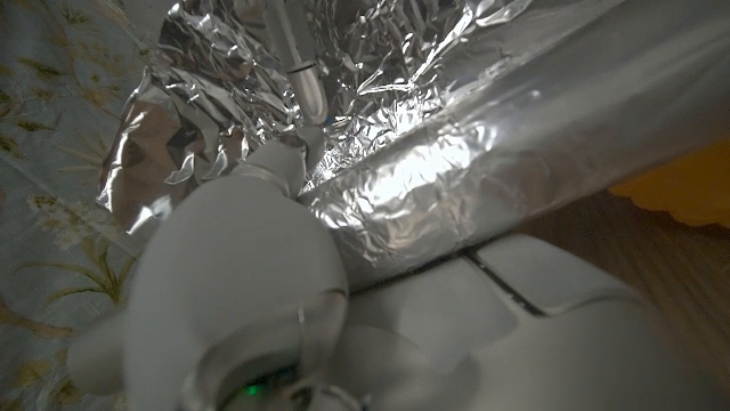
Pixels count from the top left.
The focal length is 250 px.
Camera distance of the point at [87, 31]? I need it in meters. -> It's roughly 0.56 m from the lens.
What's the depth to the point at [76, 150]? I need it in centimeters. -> The camera is 43 cm from the point at [76, 150].
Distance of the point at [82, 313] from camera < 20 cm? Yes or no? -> no
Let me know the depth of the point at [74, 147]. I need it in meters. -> Roughly 0.43 m.
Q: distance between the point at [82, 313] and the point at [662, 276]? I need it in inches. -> I get 24 in.
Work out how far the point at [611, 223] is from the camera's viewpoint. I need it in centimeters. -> Around 18 cm.
